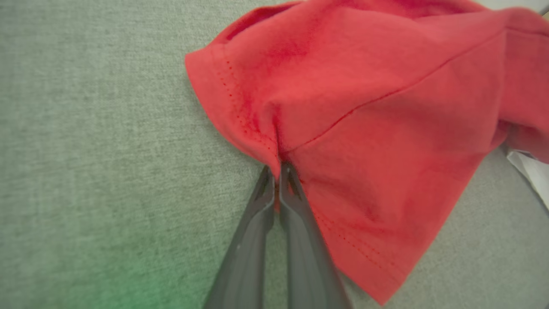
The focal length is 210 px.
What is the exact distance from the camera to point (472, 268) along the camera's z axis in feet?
0.434

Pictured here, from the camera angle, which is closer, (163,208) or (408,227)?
(163,208)

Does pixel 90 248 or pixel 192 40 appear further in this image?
pixel 192 40

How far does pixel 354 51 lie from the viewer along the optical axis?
89mm

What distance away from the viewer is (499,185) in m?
0.163

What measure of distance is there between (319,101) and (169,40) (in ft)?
0.277

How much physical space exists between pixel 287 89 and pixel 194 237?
0.239 feet

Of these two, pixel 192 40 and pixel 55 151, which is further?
pixel 192 40

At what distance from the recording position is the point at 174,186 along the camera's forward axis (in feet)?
0.280

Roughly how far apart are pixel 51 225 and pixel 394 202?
14.2cm

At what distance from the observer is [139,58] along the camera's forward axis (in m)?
0.096

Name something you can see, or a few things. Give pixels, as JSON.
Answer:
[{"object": "garment", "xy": [364, 107]}]

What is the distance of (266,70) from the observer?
3.73 inches

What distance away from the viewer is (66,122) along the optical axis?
79 millimetres

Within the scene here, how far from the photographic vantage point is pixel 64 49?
8.7 cm

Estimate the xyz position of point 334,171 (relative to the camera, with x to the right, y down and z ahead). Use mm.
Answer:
(26, 3, 93)

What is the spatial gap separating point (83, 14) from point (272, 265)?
0.492 feet

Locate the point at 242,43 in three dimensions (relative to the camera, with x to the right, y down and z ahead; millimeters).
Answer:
(-15, -53, 90)
